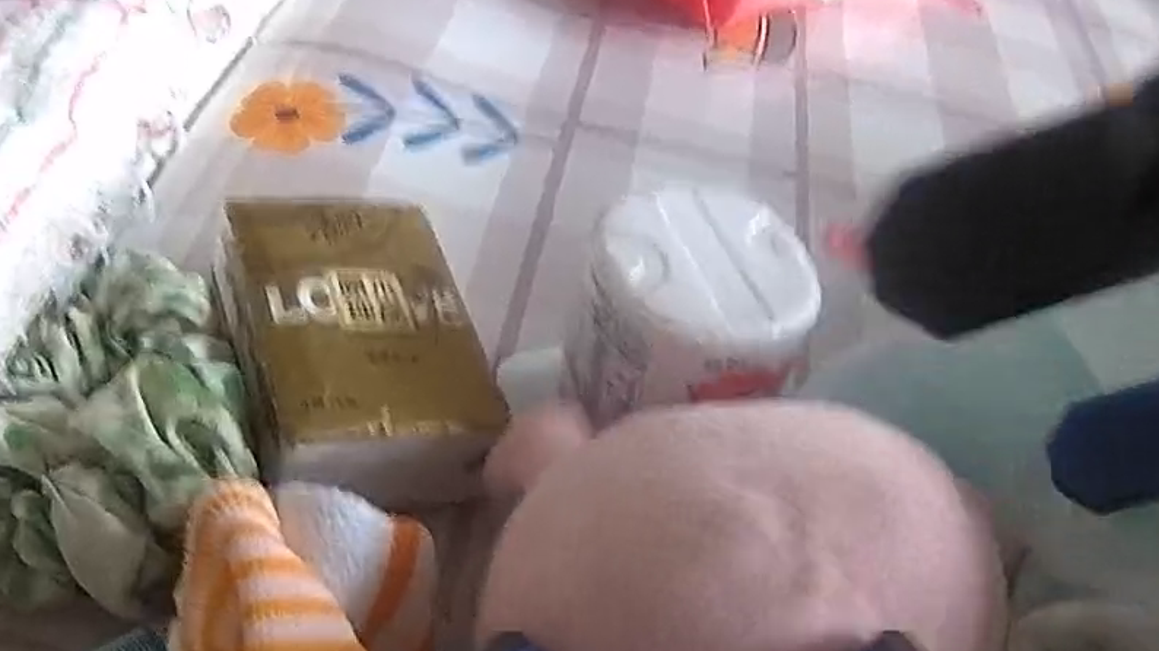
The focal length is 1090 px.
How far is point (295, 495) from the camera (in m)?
0.18
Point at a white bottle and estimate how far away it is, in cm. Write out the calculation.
Position in the image: (705, 298)
Edges: (587, 308), (817, 277)
Size in the image = √((817 - 587)² + (308 - 277)²) = 232 px
Physical size ≈ 5.0 cm
Depth = focal length × physical size / size in the image = 1090 × 5.0 / 232 = 23.5 cm
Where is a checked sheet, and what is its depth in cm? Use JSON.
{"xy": [632, 94], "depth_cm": 36.7}
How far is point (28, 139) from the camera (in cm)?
20.0
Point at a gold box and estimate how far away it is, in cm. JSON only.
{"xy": [355, 342], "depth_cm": 22.3}
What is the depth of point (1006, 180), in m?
0.09
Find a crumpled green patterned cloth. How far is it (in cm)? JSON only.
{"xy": [107, 415], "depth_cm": 18.5}
